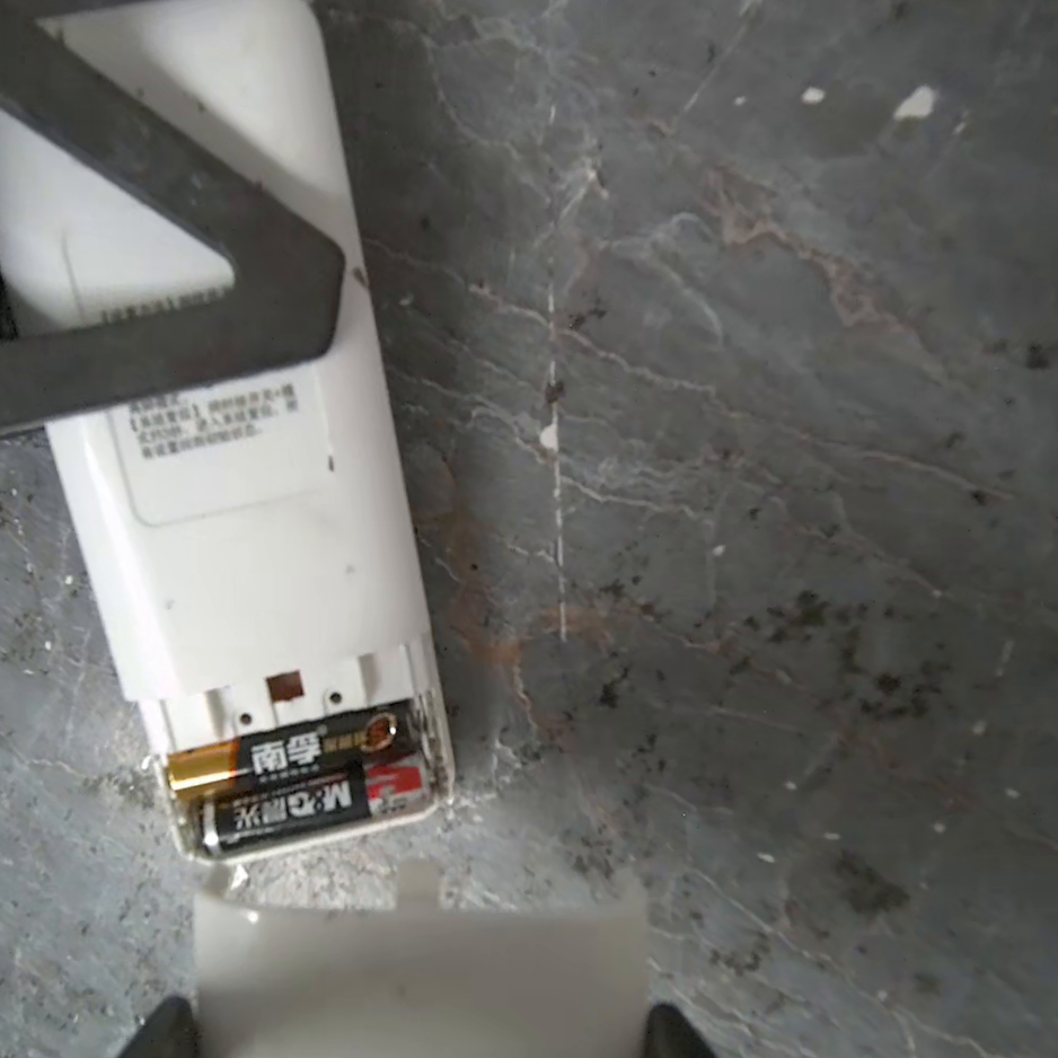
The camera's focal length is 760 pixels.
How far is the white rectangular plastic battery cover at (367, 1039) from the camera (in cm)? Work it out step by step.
Physical span ≈ 4.9 cm
Edges: (201, 1042), (643, 1036)
Span in the image = √((643 - 201)² + (1042 - 1036)²) = 442 px
Depth = focal length · physical span / span in the image = 760 · 4.9 / 442 = 8.4 cm
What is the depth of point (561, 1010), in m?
0.083
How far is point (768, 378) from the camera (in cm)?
13.4
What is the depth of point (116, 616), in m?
0.123
